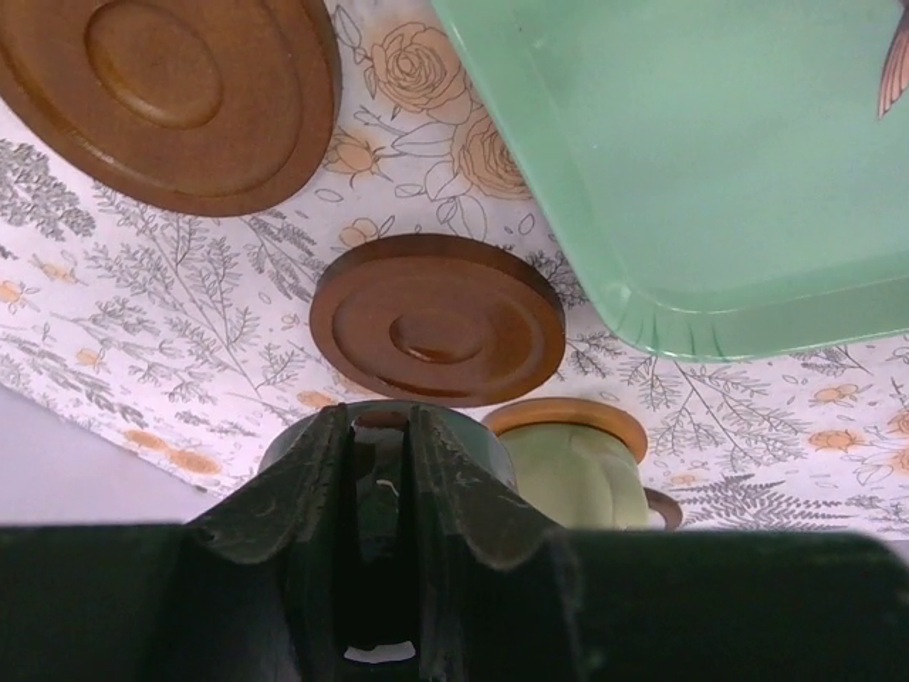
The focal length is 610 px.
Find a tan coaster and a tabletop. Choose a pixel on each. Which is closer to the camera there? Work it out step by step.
Tan coaster: at (565, 412), depth ≈ 30.3 cm
Tabletop: at (6, 242), depth ≈ 27.0 cm
Compare the depths: 27.0 < 30.3
Closer to the camera: tabletop
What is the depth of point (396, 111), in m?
0.186
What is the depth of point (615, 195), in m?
0.195
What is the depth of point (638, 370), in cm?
27.6
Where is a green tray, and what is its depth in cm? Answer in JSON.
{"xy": [716, 171], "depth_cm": 18.2}
